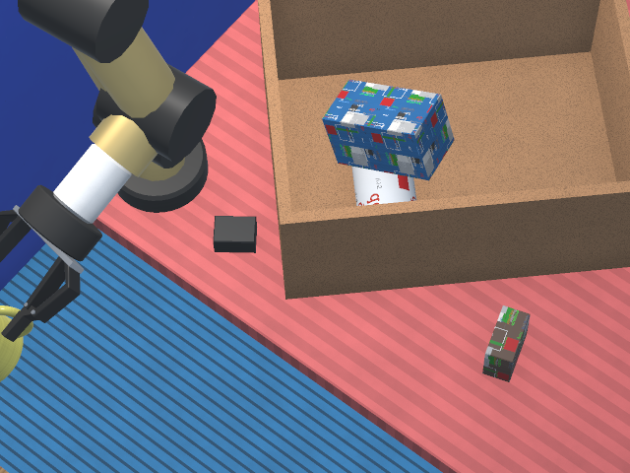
### Need depth of the box seen at x=389, y=129 from the camera. I need it in cm. Roughly is fine.
200 centimeters

### Distance of the surface at x=601, y=445 from the lens, in cm? Roughly is fine.
200 centimeters

### Measure how far the box seen at x=389, y=129 and the surface at x=284, y=301 are from each other. I need it in cm. Roughly is fine.
23 centimeters

